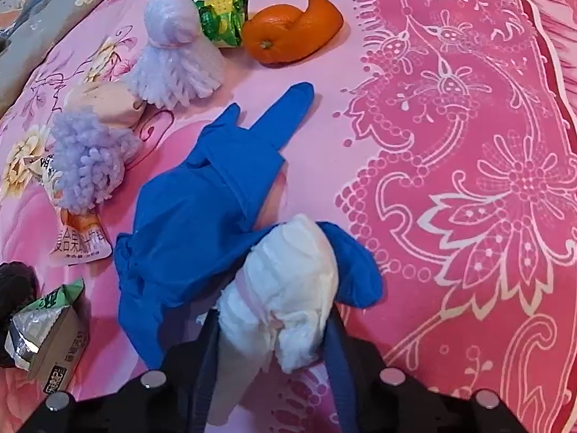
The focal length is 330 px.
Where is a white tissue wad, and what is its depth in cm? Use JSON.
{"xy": [285, 289], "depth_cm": 10.8}
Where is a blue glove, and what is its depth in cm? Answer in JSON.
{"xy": [206, 204], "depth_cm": 13.5}
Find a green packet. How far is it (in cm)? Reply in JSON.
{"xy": [222, 14], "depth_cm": 18.7}
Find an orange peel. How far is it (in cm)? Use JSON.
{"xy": [291, 26], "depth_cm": 16.2}
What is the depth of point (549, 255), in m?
0.092
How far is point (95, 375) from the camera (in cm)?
15.9
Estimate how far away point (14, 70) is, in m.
0.397
